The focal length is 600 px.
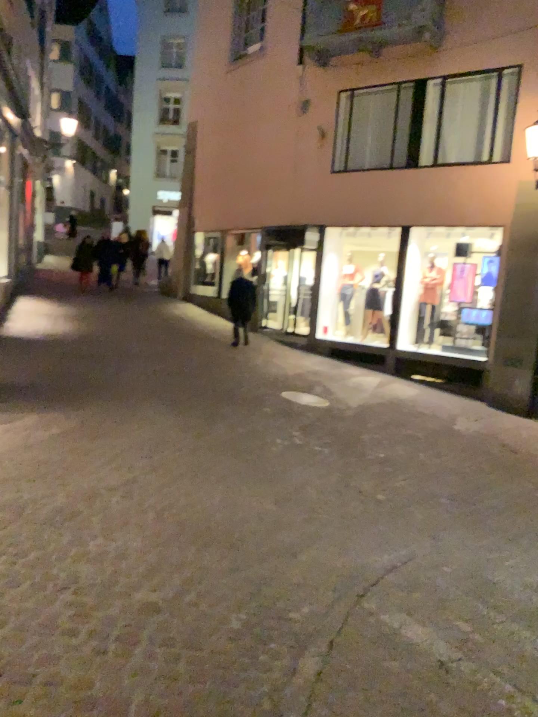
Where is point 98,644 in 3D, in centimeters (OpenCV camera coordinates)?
(-65, 112, 230)

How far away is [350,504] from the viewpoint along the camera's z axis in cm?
472

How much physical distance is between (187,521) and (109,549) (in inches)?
25.9

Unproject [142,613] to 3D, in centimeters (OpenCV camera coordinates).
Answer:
(-53, 112, 257)

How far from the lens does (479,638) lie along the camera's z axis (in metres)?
2.89

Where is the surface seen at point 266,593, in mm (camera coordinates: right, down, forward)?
(-9, 1198, 2973)

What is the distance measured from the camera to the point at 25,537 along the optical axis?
10.2 ft

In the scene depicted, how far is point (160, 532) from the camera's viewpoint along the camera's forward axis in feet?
11.3

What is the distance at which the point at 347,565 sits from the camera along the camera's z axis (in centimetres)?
355

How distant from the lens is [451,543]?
4391 millimetres

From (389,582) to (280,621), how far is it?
3.10ft

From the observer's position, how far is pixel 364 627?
281 centimetres

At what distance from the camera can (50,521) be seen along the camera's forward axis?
11.0 ft

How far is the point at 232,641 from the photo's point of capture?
8.16 ft
